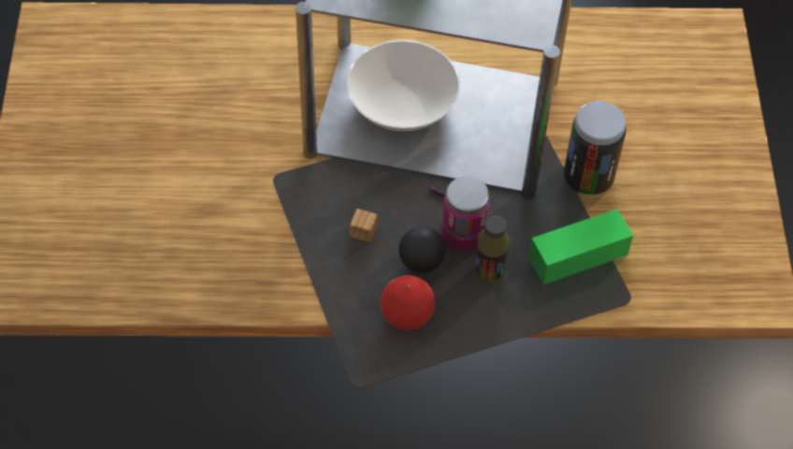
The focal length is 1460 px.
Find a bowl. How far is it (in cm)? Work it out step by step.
Location: (403, 84)
Edge pixels: (347, 85), (459, 85)
Apparent size = 459 - 347 = 112 px
True size ≈ 17.1 cm
Distance from the camera = focal length * true size / apparent size = 1460 * 17.1 / 112 = 222.9 cm
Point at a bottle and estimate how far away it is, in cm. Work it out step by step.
Location: (492, 251)
Edge pixels: (477, 248), (507, 252)
Apparent size = sqrt((507 - 477)^2 + (252 - 248)^2) = 30 px
True size ≈ 4.2 cm
Distance from the camera = focal length * true size / apparent size = 1460 * 4.2 / 30 = 204.4 cm
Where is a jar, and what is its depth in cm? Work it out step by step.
Location: (465, 212)
Edge pixels: (443, 211), (487, 216)
Apparent size = sqrt((487 - 443)^2 + (216 - 211)^2) = 44 px
True size ≈ 6.1 cm
Distance from the camera = focal length * true size / apparent size = 1460 * 6.1 / 44 = 202.4 cm
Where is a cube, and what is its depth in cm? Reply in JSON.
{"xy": [363, 225], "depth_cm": 208.8}
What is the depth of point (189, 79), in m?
2.276
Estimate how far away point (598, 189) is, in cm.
214.9
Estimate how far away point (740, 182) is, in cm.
218.5
